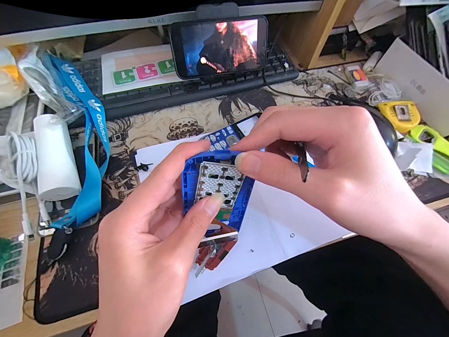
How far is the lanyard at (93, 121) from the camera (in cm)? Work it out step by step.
Edges: (64, 60), (68, 228)
Physical size across the line of sight ≈ 24.6 cm
Size in the image = sqrt((68 - 64)^2 + (228 - 60)^2) = 168 px
Focal length ≈ 200 px
Distance = focal length * physical size / size in the image = 200 * 24.6 / 168 = 29.3 cm
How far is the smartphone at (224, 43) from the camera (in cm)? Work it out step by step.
Edges: (171, 52), (266, 44)
Physical size across the line of sight ≈ 14.3 cm
Size in the image = sqrt((266 - 171)^2 + (52 - 44)^2) = 95 px
Distance = focal length * physical size / size in the image = 200 * 14.3 / 95 = 30.1 cm
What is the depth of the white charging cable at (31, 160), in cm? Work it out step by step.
Edges: (14, 132), (31, 237)
Physical size across the line of sight ≈ 12.7 cm
Size in the image = sqrt((31 - 14)^2 + (237 - 132)^2) = 106 px
Distance = focal length * physical size / size in the image = 200 * 12.7 / 106 = 24.0 cm
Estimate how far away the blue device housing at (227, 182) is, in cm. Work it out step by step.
Edges: (237, 151), (237, 234)
Physical size across the line of sight ≈ 7.6 cm
Size in the image = 234 - 151 = 83 px
Distance = focal length * physical size / size in the image = 200 * 7.6 / 83 = 18.3 cm
